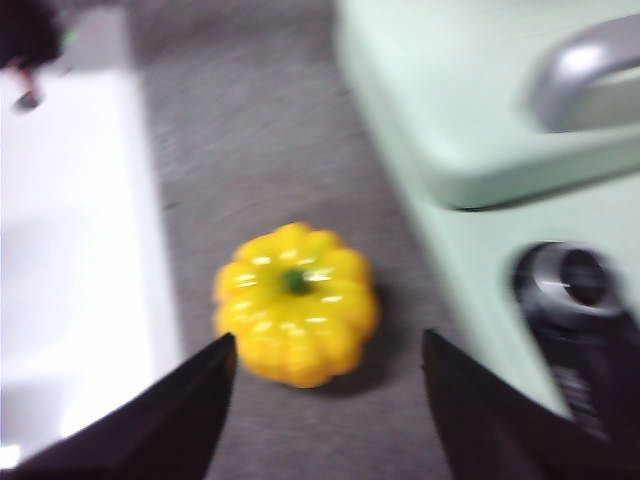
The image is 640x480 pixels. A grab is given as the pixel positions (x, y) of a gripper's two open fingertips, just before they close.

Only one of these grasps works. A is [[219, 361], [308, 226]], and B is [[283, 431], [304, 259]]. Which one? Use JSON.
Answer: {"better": "A", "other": "finger_hits_object"}

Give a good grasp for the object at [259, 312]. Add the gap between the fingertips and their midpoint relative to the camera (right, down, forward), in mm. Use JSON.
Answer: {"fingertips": [[218, 341], [378, 284]], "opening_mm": 90, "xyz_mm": [-15, 39, 241]}

